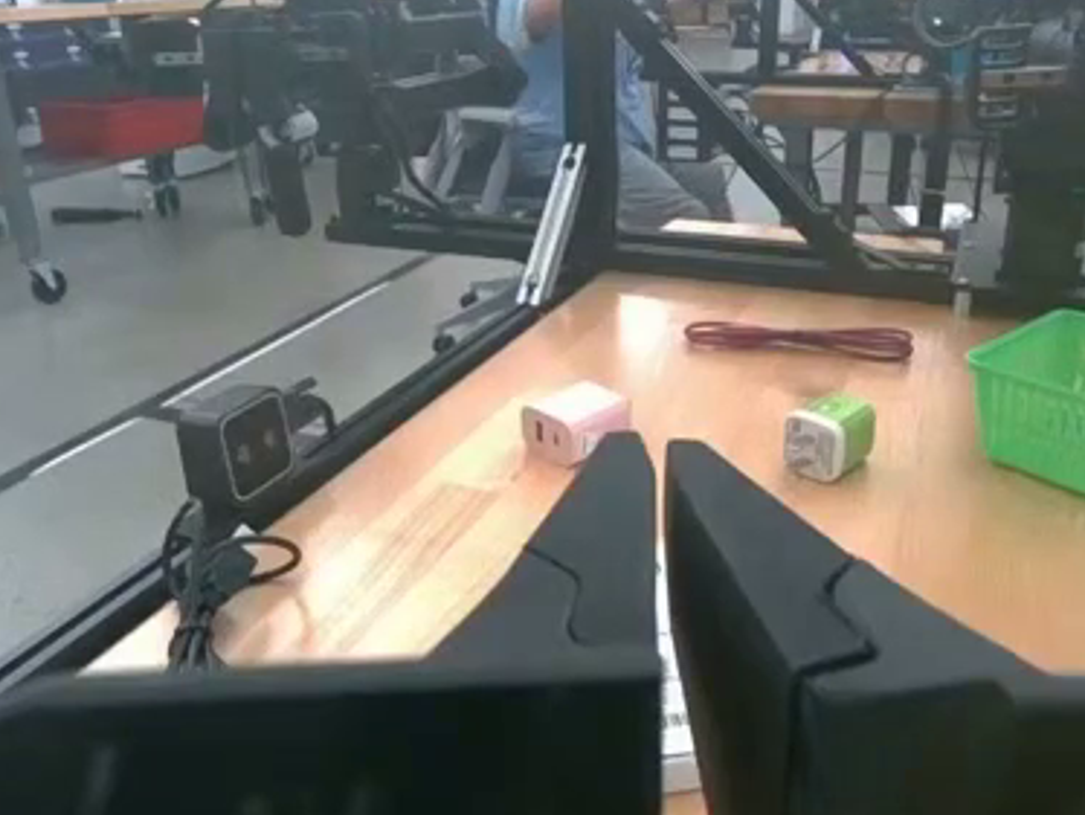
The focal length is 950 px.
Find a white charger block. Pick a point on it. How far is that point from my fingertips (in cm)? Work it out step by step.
Where the fingertips would meet: pixel (687, 499), depth ≈ 10.9 cm
White charger block: pixel (581, 413), depth ≈ 49.3 cm
Forward = object depth - fingertip depth = 49.3 - 10.9 = 38.4 cm
Right of the fingertips ≈ -1.8 cm
Down from the fingertips ≈ 2.0 cm
Distance = √(forward² + right² + down²) = √(38.4² + (-1.8)² + 2.0²) = 38.5 cm
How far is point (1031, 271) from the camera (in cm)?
69.2
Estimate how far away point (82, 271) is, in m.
3.688
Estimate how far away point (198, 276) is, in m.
3.592
